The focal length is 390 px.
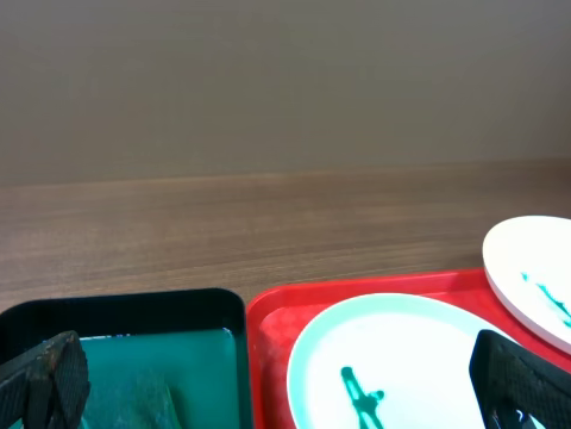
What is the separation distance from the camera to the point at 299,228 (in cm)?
47.4

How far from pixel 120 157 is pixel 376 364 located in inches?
17.79

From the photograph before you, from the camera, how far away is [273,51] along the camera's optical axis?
0.53 m

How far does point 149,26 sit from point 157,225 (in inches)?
9.89

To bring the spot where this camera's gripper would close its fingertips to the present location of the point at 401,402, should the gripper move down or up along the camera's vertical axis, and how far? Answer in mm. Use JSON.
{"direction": "down", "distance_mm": 97}

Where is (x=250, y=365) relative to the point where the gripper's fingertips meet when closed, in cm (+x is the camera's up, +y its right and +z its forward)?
(-6.8, -2.2, 16.5)

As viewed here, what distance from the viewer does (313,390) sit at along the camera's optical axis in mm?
274

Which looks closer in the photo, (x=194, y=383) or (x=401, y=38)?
(x=194, y=383)

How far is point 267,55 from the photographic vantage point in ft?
1.73

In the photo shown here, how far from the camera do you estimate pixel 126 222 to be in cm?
47.5

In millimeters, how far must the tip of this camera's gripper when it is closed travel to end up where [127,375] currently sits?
232

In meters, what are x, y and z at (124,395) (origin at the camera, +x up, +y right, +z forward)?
(-0.125, -0.112, 0.265)

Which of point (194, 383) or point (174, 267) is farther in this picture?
point (174, 267)

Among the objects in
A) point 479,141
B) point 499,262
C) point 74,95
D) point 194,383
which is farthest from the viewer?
point 479,141

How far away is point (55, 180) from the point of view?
0.56 metres

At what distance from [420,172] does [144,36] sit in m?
0.46

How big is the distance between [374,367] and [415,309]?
69 millimetres

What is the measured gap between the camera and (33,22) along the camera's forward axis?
0.46 metres

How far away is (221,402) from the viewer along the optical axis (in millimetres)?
264

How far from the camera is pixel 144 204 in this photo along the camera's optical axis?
1.693ft

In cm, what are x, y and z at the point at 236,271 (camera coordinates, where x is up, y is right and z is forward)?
(-5.8, -5.1, 39.7)

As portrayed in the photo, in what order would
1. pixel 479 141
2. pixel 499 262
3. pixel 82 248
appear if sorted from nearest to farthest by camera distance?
pixel 499 262
pixel 82 248
pixel 479 141

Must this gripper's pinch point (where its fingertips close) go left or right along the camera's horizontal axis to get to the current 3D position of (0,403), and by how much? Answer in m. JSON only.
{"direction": "left", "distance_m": 0.048}

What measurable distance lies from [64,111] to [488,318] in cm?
55.7

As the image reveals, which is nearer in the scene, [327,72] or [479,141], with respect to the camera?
[327,72]

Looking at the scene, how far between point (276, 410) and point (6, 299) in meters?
0.27

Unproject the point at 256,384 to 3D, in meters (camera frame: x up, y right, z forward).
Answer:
(-0.121, -0.021, 0.275)
